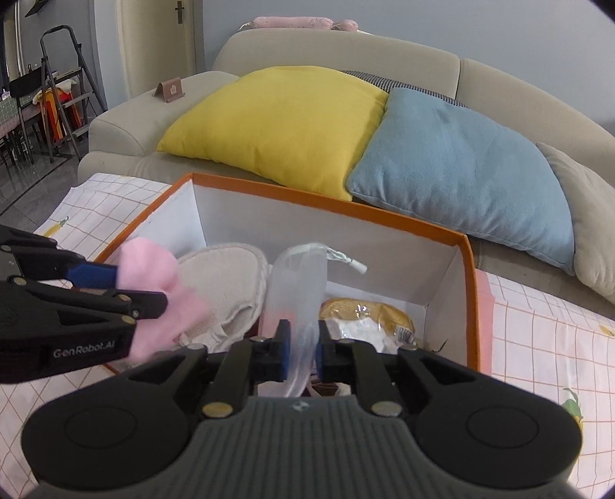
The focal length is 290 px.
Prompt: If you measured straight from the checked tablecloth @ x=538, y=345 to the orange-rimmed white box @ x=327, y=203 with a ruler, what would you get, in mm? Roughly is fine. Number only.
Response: 321

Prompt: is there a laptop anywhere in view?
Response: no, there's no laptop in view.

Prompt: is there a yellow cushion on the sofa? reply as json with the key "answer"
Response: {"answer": "yes"}

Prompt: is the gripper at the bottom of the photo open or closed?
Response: it looks nearly closed, with its fingertips close together.

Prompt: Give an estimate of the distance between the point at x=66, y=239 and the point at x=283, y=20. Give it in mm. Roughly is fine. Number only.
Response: 1150

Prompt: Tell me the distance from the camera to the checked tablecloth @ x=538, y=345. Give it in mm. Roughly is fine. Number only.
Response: 262

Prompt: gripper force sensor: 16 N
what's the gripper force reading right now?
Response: 16 N

